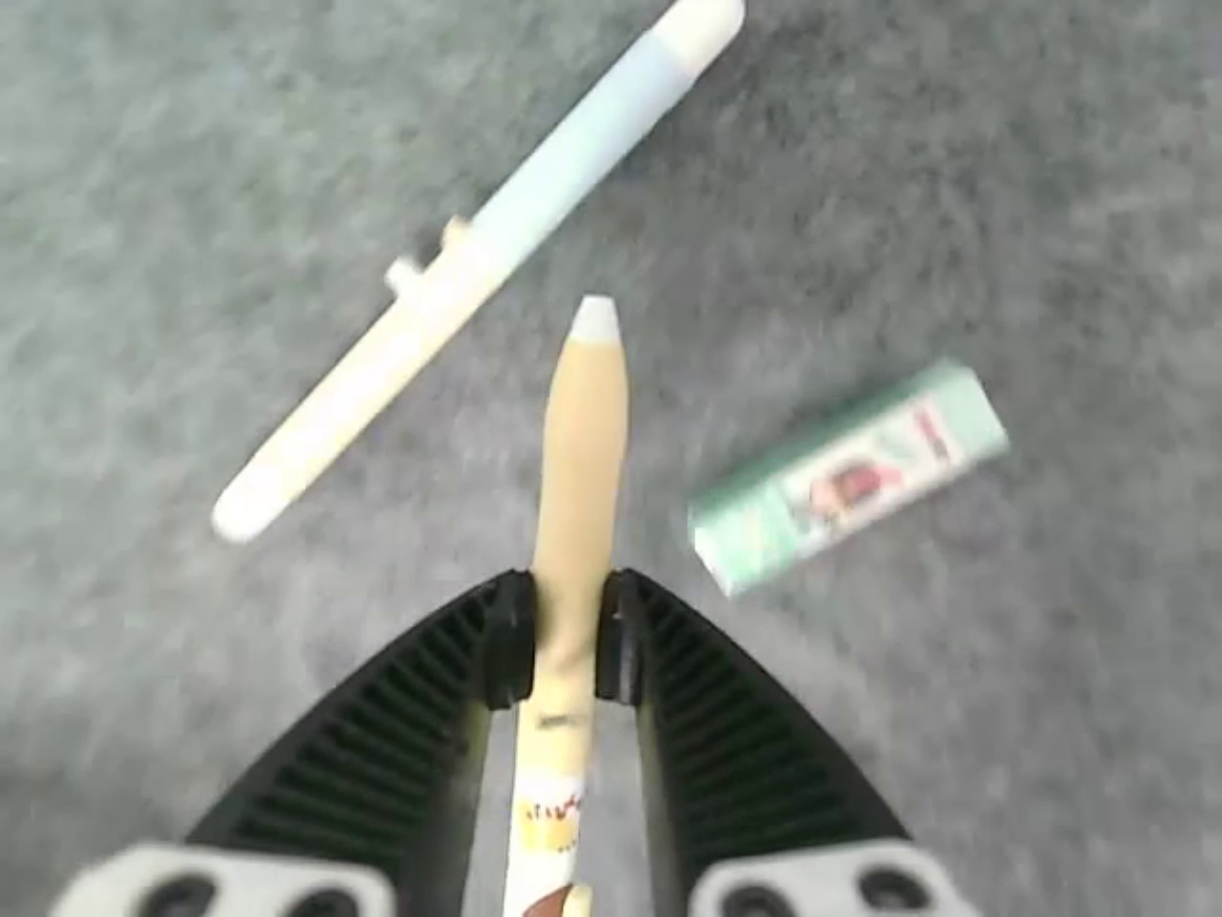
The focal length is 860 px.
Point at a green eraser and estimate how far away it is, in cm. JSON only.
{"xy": [852, 480], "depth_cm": 16.7}
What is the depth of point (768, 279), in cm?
17.0
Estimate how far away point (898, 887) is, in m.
0.075
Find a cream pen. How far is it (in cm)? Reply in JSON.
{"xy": [581, 447], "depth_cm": 12.1}
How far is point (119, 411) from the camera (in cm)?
18.6
